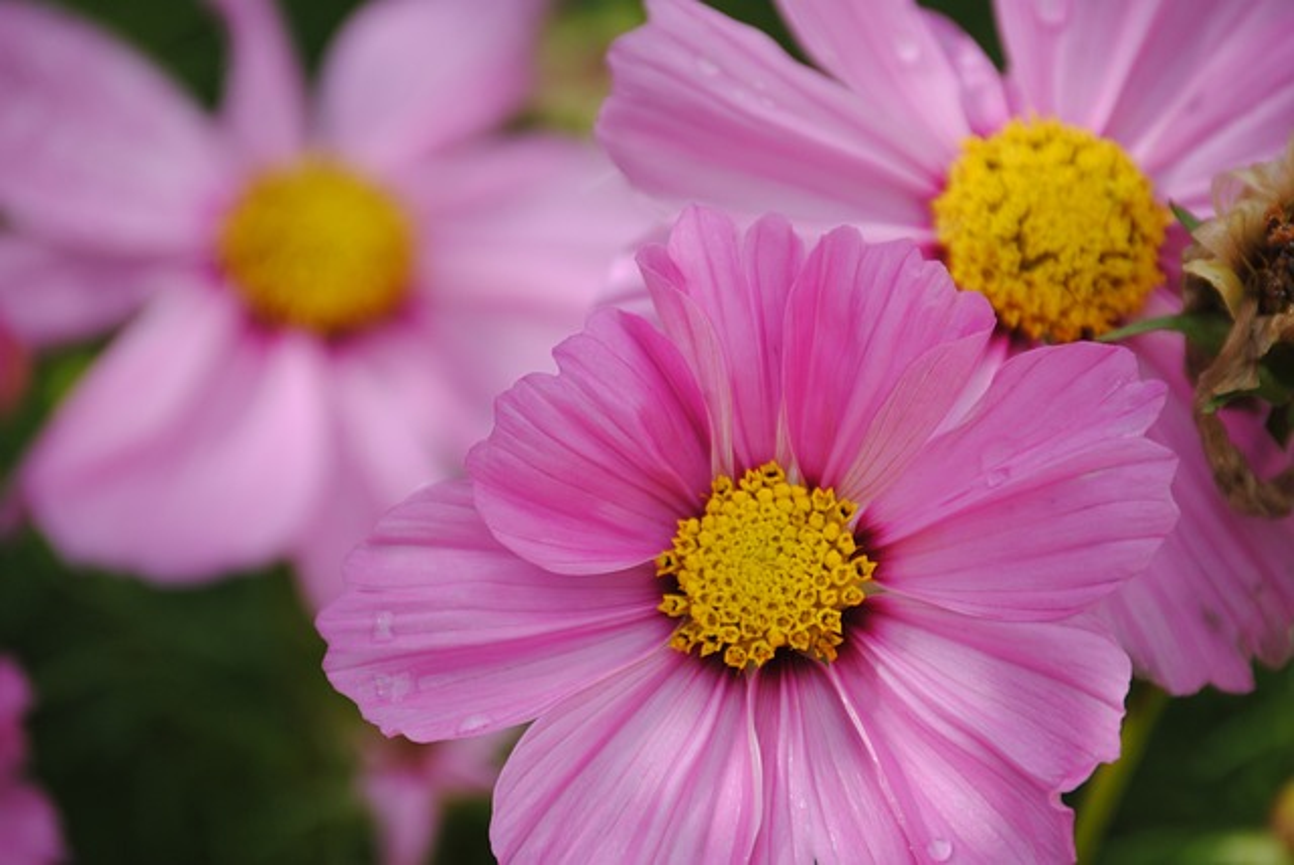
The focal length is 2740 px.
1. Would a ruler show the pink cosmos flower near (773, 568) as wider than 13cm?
no
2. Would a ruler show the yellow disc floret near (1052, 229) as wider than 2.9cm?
no
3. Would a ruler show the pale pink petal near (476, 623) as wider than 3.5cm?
no
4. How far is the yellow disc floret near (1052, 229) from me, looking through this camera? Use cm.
The yellow disc floret near (1052, 229) lies at roughly 22.7cm from the camera.
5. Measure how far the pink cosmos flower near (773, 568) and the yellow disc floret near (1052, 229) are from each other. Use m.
The real-world distance between the pink cosmos flower near (773, 568) and the yellow disc floret near (1052, 229) is approximately 0.039m.
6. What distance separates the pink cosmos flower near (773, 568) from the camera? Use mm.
The range from the camera to the pink cosmos flower near (773, 568) is 213mm.
